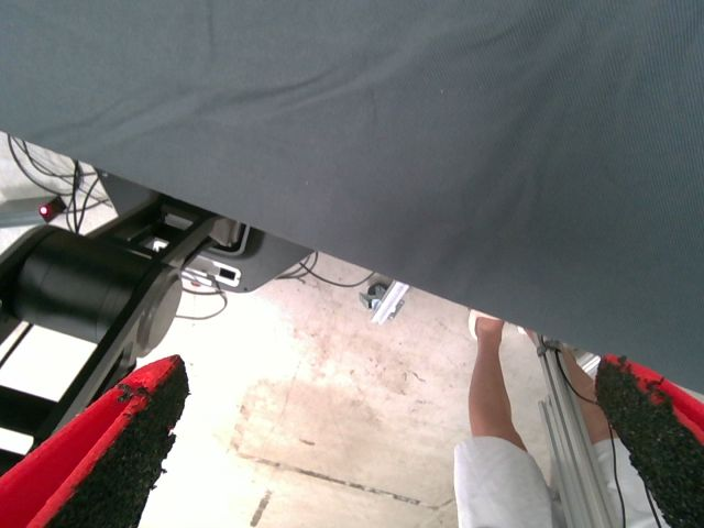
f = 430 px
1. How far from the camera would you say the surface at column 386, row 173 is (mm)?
Roughly 206 millimetres.
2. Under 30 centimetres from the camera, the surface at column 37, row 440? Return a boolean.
False
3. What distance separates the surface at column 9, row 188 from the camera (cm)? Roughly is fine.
Roughly 145 centimetres.
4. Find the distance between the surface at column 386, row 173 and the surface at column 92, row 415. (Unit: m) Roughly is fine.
Roughly 0.16 metres.
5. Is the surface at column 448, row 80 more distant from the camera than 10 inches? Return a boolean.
False
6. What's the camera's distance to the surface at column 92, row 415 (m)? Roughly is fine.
Roughly 0.07 metres.
